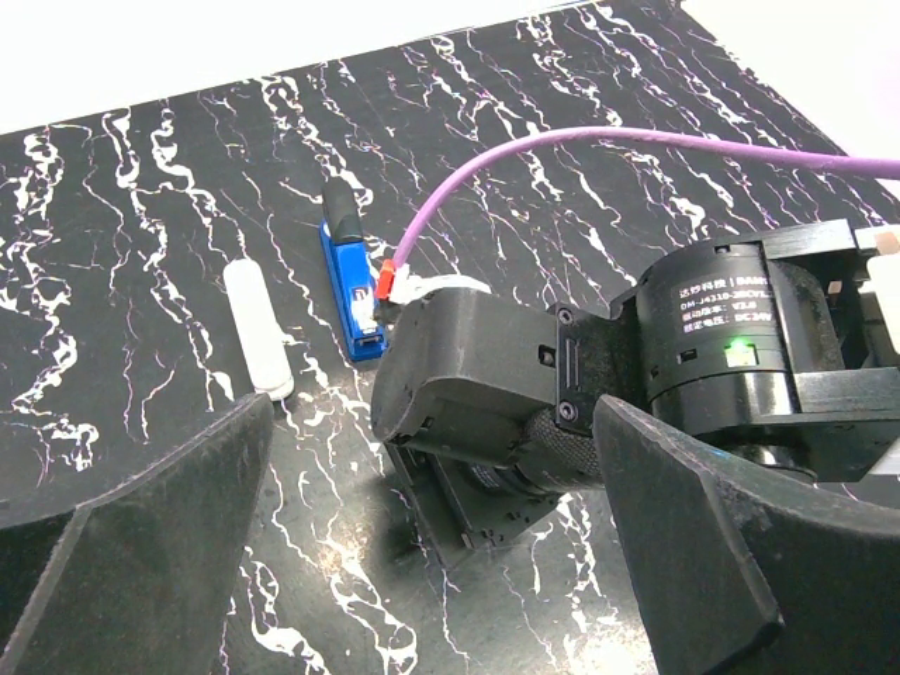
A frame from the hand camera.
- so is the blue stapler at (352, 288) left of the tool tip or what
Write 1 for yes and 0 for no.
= 1
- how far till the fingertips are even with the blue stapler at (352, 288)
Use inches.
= 9.2
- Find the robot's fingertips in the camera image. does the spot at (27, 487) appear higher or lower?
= lower
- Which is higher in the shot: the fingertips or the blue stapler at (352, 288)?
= the blue stapler at (352, 288)
